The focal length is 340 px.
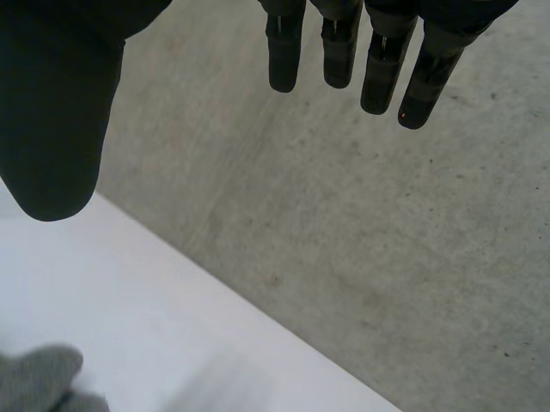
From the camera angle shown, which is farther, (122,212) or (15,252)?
(122,212)

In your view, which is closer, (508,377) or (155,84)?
(508,377)

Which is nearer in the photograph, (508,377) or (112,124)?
(508,377)

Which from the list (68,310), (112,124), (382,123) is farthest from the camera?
(112,124)

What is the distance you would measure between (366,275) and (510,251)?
259 mm

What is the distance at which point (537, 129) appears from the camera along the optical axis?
587 millimetres

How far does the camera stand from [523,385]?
24.05 inches

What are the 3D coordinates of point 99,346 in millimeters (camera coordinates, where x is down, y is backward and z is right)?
(207, -483, -249)

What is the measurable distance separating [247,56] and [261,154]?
0.210m

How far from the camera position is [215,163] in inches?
29.46

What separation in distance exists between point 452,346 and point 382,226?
0.861 feet

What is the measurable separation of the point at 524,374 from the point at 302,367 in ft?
1.321

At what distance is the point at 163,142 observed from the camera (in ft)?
2.554

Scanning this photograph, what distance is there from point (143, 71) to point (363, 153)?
0.535 meters

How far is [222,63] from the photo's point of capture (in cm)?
73.1

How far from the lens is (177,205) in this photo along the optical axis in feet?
2.554

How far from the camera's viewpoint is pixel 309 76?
685 mm

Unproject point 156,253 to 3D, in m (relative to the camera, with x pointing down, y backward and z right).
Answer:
(0.109, -0.733, -0.249)

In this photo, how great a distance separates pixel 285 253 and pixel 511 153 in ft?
1.509

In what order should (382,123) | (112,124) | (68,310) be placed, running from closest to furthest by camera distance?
(68,310)
(382,123)
(112,124)

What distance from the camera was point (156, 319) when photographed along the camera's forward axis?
575mm

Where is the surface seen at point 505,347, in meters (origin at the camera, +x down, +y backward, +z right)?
(0.265, -0.616, 0.429)

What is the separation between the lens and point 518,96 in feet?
1.941
